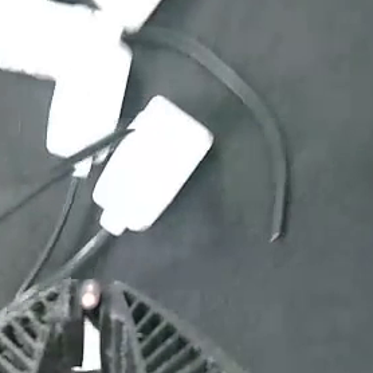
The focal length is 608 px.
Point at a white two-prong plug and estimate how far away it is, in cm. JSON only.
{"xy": [149, 165], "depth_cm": 25.4}
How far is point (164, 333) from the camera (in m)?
0.12
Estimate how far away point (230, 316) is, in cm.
26.7
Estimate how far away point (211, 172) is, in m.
0.27
